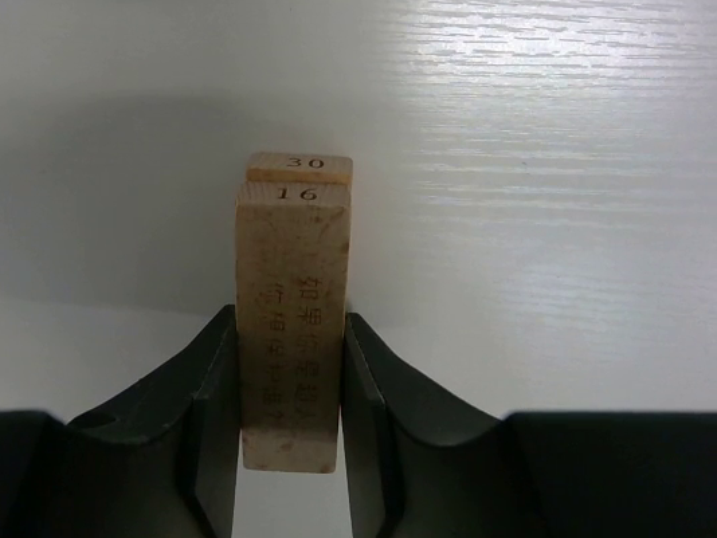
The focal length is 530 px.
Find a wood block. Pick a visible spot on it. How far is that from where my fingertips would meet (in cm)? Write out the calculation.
Where the fingertips would meet: at (288, 322), depth ~ 14.9 cm
Wood block: at (293, 226), depth ~ 10.8 cm
Forward = object depth - fingertip depth = 10.8 - 14.9 = -4.1 cm
Right of the fingertips ~ 0.2 cm
Down from the fingertips ~ -2.5 cm
Straight-line distance = sqrt(forward**2 + right**2 + down**2) = sqrt((-4.1)**2 + 0.2**2 + (-2.5)**2) = 4.8 cm
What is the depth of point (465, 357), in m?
0.152
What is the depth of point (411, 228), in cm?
13.8
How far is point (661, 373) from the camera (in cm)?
15.0
